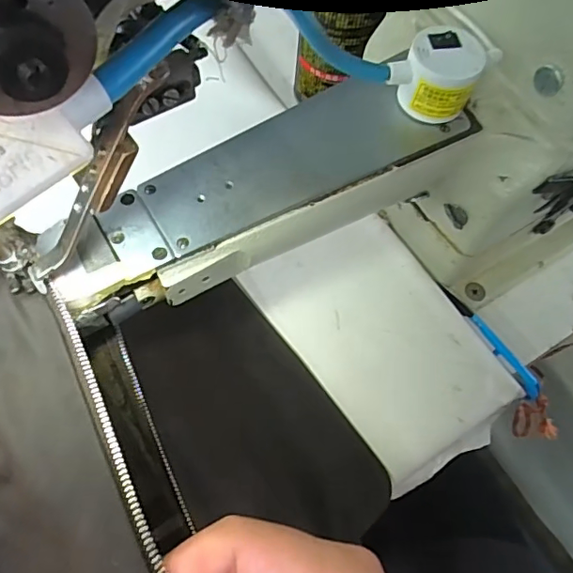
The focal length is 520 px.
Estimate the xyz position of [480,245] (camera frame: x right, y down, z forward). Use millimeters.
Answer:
(127, -27, 343)

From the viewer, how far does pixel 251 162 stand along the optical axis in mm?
255

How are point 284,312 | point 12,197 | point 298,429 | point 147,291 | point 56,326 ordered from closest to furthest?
point 12,197, point 56,326, point 147,291, point 298,429, point 284,312

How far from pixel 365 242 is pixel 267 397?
5.51 inches

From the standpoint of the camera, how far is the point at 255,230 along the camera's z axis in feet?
0.803

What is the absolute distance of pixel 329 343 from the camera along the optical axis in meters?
0.361

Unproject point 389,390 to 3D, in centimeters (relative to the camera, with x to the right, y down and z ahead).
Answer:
(6.8, 6.8, 34.4)

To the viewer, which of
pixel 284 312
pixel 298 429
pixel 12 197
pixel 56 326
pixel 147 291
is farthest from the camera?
pixel 284 312

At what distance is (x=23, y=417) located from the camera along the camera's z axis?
0.642 feet

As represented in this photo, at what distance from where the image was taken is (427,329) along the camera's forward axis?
0.363m

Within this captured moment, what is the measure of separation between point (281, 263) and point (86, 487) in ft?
0.769

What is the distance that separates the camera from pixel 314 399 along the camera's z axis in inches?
13.34

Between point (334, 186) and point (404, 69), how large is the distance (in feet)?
0.219

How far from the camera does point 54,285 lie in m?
0.218

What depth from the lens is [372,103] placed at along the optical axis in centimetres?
27.3

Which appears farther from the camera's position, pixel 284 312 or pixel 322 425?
pixel 284 312

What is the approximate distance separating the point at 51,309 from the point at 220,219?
82 mm

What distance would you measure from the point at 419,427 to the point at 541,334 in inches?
5.30

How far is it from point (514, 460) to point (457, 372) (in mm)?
539

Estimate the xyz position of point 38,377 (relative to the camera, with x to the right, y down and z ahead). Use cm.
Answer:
(-9.6, 3.5, 20.2)

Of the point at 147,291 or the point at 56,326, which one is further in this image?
the point at 147,291

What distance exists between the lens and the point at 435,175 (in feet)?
0.951

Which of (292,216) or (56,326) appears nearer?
(56,326)
